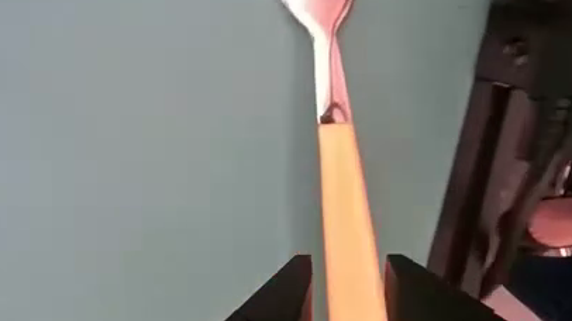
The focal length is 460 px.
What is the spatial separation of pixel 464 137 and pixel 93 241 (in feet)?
0.395

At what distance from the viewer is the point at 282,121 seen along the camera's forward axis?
0.142m

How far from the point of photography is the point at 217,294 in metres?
0.144

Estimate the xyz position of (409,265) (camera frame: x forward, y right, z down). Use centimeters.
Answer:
(9.5, 2.6, 2.2)

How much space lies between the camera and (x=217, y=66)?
0.140m

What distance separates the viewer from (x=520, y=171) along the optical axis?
0.439 ft

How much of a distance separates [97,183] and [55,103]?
2.7cm

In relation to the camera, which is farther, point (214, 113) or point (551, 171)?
point (214, 113)

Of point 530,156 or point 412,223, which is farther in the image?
point 412,223

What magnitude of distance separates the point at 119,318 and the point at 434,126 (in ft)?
0.385

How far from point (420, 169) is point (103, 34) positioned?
0.104 metres

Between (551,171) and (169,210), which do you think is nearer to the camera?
(551,171)

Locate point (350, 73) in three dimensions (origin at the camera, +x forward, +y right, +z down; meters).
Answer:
(0.141, 0.020, -0.026)

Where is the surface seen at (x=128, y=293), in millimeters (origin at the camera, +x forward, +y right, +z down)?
(143, -50, 42)

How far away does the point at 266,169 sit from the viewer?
14.2 centimetres

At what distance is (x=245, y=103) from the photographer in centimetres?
14.1

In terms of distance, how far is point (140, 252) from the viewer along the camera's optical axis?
5.62 inches

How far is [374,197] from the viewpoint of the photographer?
0.144m

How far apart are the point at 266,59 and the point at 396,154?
0.162 ft

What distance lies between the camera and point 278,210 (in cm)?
14.3

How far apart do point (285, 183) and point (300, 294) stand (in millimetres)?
66
